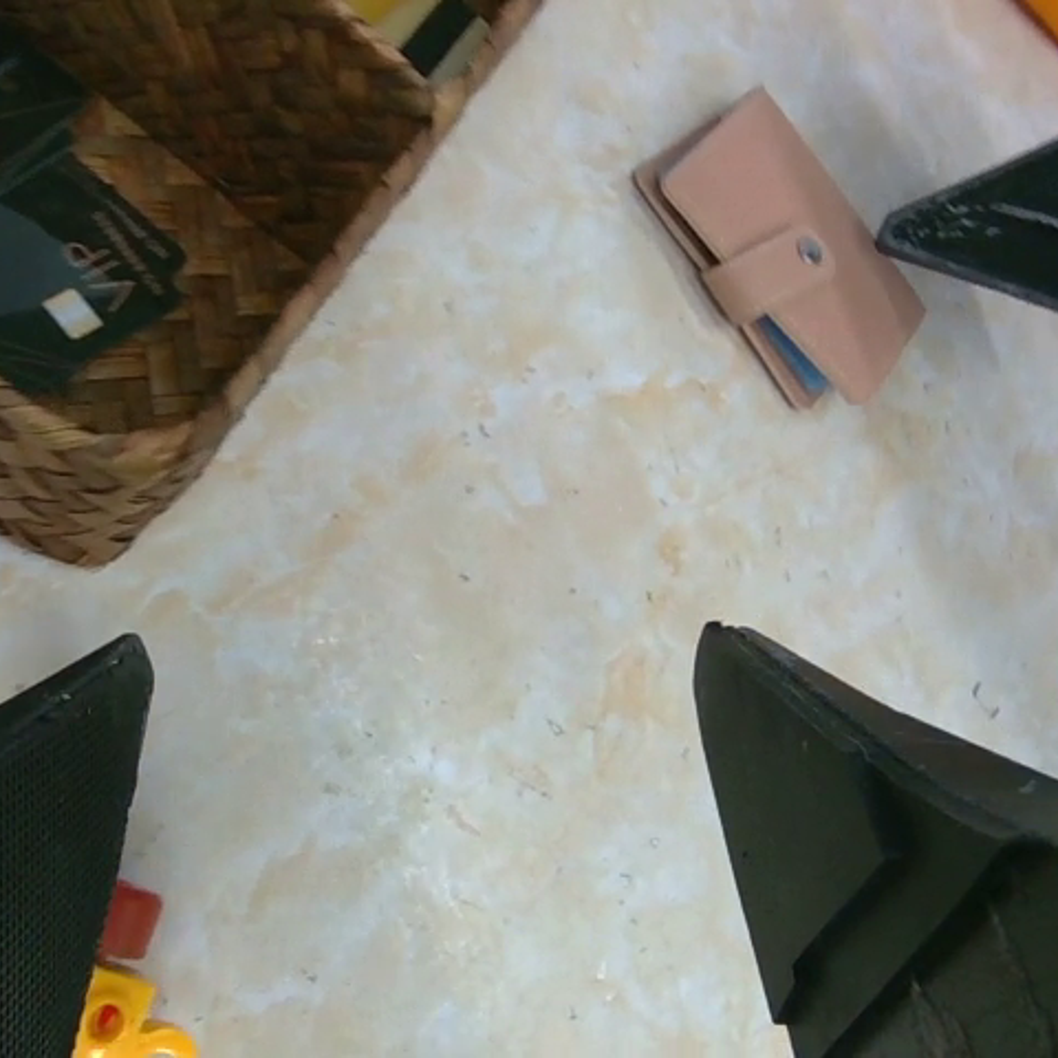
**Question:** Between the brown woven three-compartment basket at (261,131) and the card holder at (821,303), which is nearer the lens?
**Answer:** the brown woven three-compartment basket

